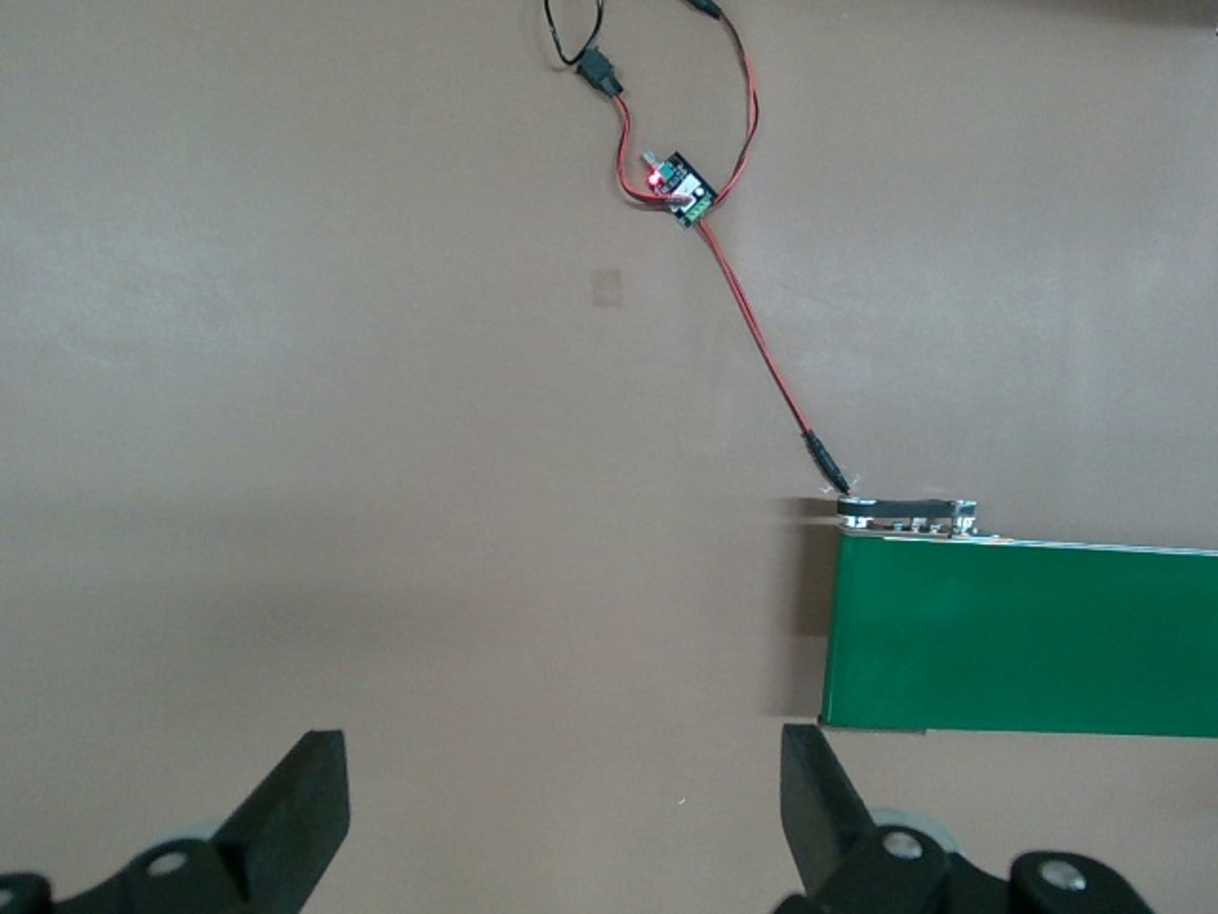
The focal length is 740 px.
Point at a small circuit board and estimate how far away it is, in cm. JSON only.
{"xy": [674, 179], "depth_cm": 57.7}
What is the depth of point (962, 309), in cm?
60.8
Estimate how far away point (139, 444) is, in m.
0.578
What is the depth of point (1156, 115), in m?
0.602
